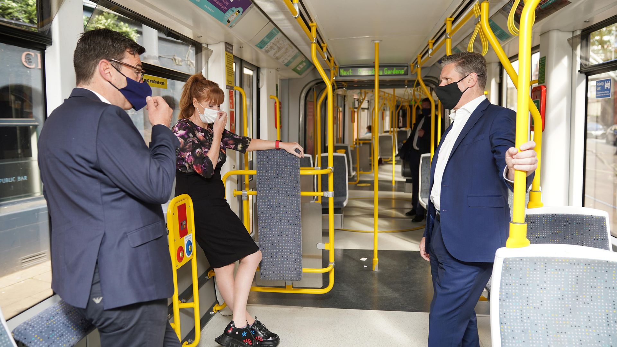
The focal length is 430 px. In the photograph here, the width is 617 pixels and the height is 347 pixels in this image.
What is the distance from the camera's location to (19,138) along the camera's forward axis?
6.61 feet

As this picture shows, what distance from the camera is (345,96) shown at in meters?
14.0

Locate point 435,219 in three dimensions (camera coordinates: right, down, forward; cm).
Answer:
(68, 25, 233)

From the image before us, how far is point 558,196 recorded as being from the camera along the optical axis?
4.52 m

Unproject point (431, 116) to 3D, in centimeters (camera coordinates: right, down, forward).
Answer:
(162, -75, 570)

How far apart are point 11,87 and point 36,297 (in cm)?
99

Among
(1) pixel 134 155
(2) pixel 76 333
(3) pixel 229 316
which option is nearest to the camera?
(1) pixel 134 155

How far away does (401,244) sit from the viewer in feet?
18.7

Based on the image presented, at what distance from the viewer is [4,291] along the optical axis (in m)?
1.94

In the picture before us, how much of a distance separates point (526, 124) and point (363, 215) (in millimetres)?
6348

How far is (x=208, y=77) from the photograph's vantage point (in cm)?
421

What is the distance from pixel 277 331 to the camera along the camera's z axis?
326 centimetres

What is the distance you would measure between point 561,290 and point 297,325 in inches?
89.5

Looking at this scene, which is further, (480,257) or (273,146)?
(273,146)

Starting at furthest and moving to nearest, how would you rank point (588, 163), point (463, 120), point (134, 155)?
point (588, 163) > point (463, 120) > point (134, 155)

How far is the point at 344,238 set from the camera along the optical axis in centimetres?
603

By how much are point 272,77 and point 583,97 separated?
13.0ft

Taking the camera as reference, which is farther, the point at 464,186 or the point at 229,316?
the point at 229,316

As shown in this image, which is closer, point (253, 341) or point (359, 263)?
point (253, 341)

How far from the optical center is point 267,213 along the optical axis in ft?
11.6

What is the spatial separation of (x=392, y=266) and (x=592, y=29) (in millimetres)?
3034

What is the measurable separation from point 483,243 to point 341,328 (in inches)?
65.7

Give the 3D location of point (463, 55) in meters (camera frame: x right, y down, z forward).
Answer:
(0.79, -0.60, 2.20)
